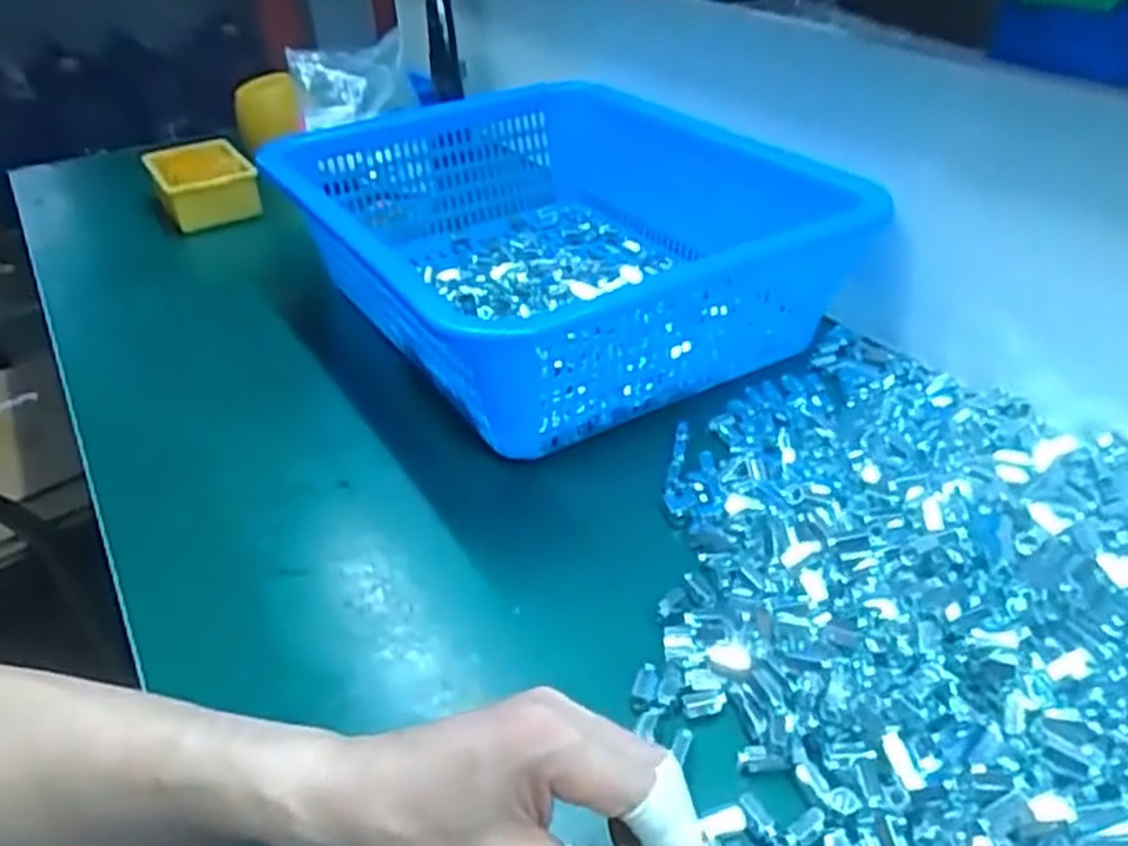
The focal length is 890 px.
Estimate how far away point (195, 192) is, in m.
0.986
